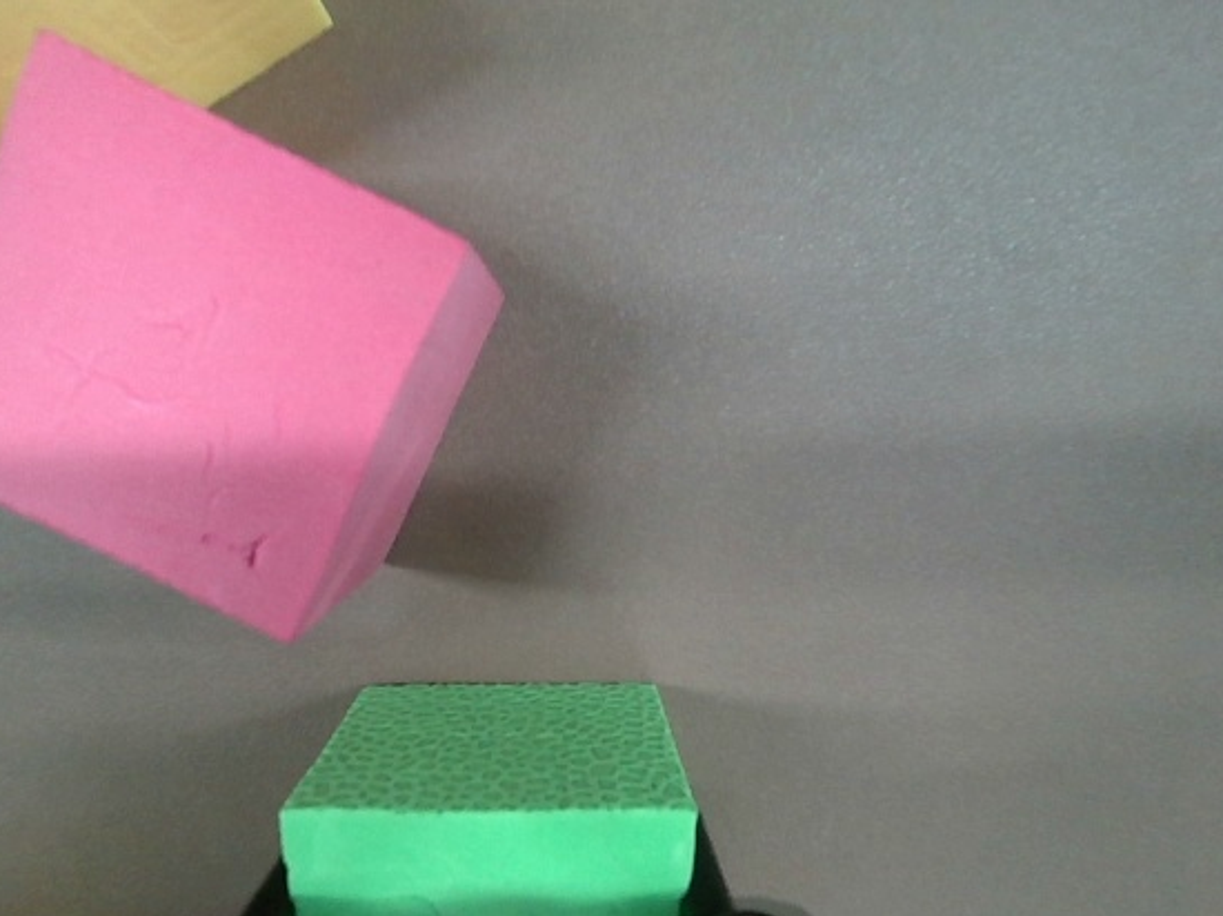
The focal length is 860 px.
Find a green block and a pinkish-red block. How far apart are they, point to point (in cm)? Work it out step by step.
Green block: at (492, 839), depth ≈ 11.7 cm
Pinkish-red block: at (201, 361), depth ≈ 10.9 cm
Gap in the image plane ≈ 7.3 cm
Depth gap = 11.7 − 10.9 = 0.8 cm
Total distance = √(gap in the image plane² + depth gap²) = √(7.3² + 0.8²) = 7.3 cm
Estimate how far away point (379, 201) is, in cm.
10.6
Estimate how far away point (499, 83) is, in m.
0.159
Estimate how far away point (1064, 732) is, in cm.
17.7
